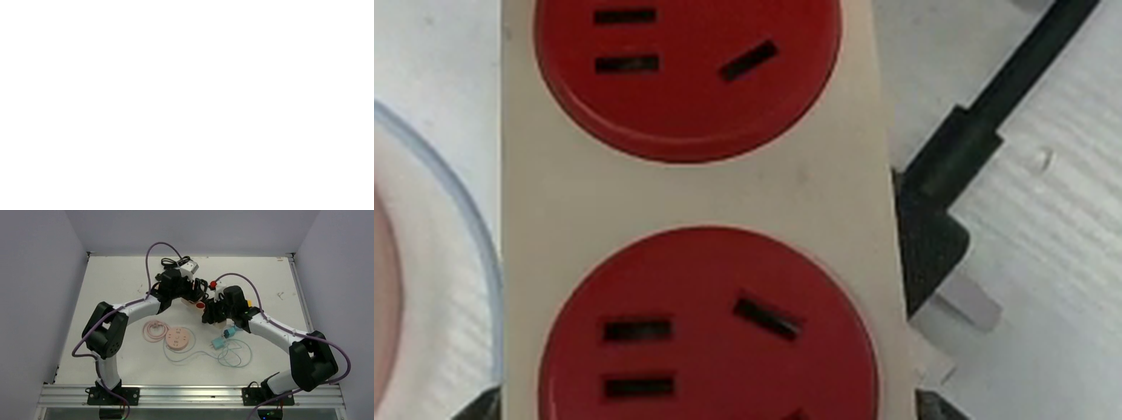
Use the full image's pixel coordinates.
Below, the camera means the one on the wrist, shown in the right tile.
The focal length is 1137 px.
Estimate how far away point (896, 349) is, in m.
0.126
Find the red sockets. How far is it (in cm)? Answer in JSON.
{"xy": [708, 392], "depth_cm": 11.9}
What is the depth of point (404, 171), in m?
0.260
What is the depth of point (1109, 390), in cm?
22.6
